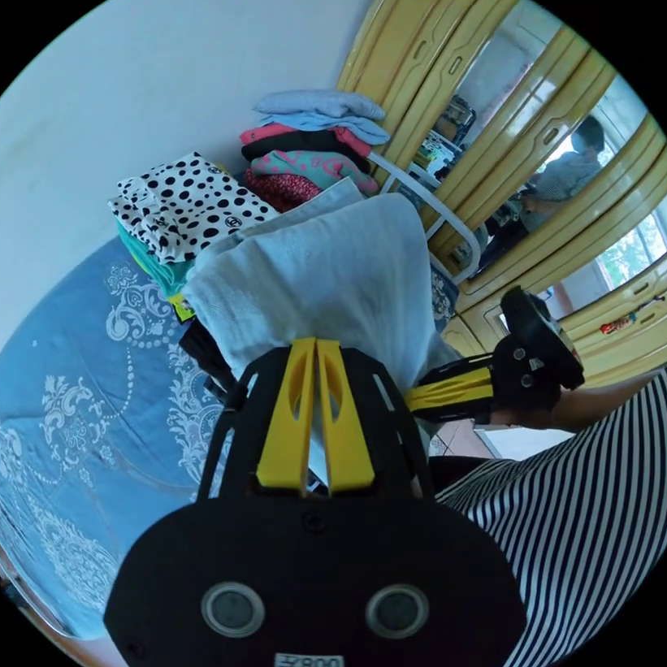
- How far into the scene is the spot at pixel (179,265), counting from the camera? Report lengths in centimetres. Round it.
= 48
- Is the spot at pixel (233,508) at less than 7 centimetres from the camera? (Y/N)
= Y.
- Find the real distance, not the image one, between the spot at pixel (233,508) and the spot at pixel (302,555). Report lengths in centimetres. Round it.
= 2
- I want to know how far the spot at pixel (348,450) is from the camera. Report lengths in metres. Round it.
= 0.07
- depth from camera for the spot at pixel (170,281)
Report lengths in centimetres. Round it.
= 48
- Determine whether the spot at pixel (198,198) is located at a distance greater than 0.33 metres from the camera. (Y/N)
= Y.
